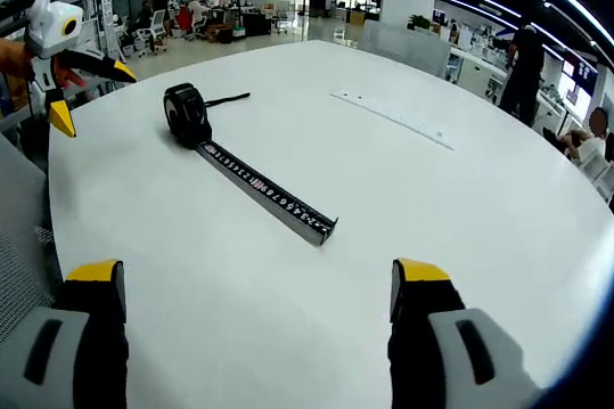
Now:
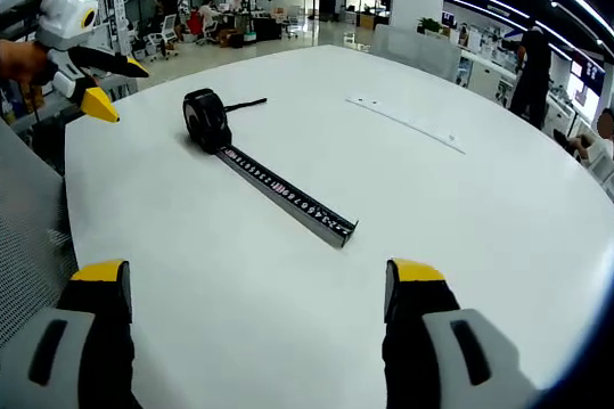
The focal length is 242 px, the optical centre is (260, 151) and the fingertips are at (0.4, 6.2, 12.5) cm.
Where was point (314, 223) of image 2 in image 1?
[293, 220]
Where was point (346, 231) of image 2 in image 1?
[325, 228]
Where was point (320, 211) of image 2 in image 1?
[299, 207]
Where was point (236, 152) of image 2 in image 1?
[215, 147]
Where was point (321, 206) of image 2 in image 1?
[300, 203]
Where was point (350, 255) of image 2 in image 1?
[330, 253]
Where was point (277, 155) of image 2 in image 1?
[257, 150]
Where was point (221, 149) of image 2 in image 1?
[201, 145]
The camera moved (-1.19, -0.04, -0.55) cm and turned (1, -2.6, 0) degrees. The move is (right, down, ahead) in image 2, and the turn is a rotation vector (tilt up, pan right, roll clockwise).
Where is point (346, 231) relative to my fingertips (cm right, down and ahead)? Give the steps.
Same point in image 1: (325, 228)
Lens distortion: small
Corrected for the turn = (325, 228) rotated by (-1, 2.6, 0) degrees = (337, 234)
Parallax in x = 337 - 346 = -9 px, too small to triangulate
Depth ~ 22.4 cm
Right of the camera ~ 8.7 cm
Down from the camera ~ 8.1 cm
From the fingertips = (right, down, depth) - fingertips = (8.7, 8.1, 22.4) - (0.4, 6.2, 12.5) = (8.3, 1.9, 9.9) cm
Would closing now pinch that exact spot? no
